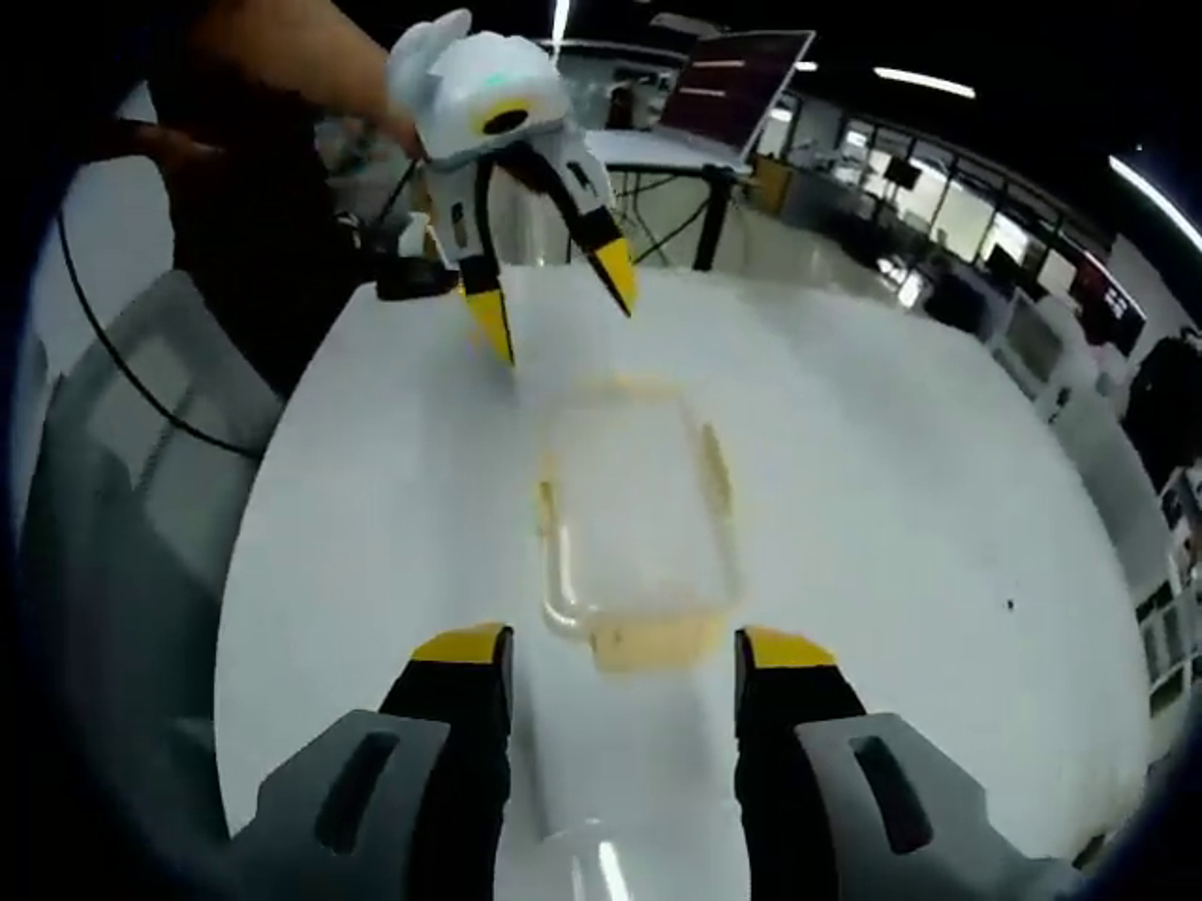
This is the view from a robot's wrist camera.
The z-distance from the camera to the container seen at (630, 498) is 23.6 cm.
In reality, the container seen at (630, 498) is 11.5 cm wide.
